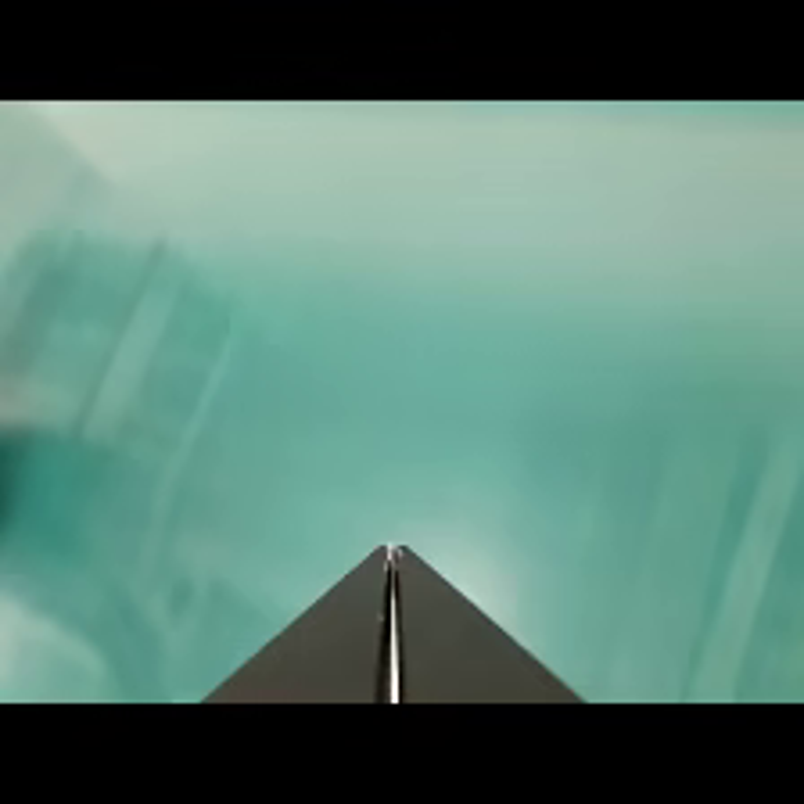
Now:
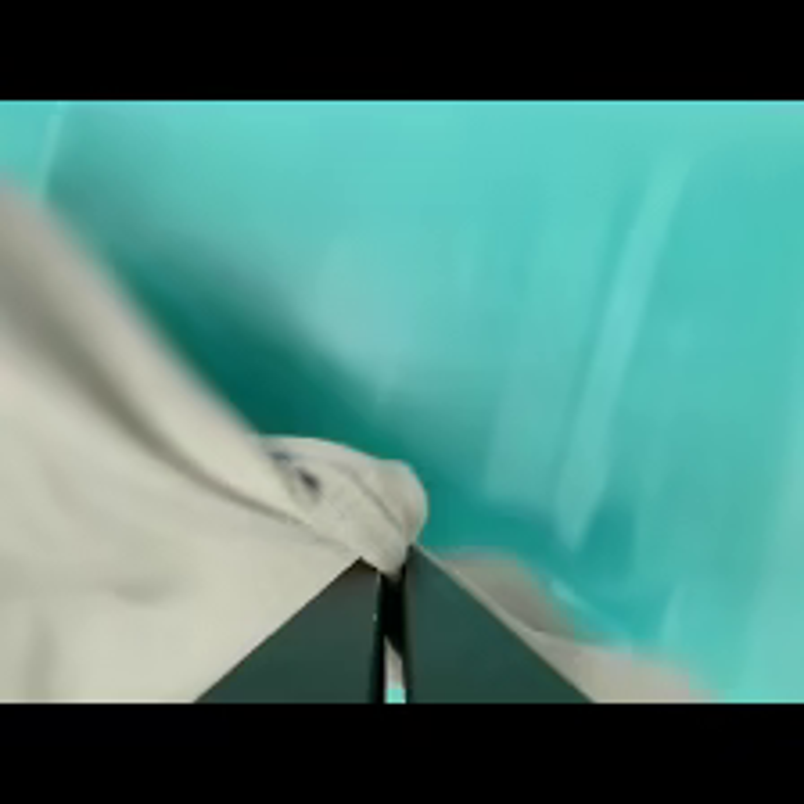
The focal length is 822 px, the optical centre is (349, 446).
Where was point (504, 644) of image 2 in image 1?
on the gripper
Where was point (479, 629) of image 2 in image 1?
on the gripper
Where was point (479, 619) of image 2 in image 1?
on the gripper
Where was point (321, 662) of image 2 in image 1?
on the gripper
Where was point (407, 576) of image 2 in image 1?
on the gripper
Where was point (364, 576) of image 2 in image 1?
on the gripper
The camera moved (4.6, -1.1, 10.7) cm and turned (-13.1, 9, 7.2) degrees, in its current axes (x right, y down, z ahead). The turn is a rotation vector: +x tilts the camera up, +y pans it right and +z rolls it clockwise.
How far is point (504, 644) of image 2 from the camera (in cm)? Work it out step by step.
Same point in image 1: it moves with the camera, so can't triangulate
Estimated depth: about 11.9 cm
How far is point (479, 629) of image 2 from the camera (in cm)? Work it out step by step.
Same point in image 1: it moves with the camera, so can't triangulate
Estimated depth: about 12.4 cm
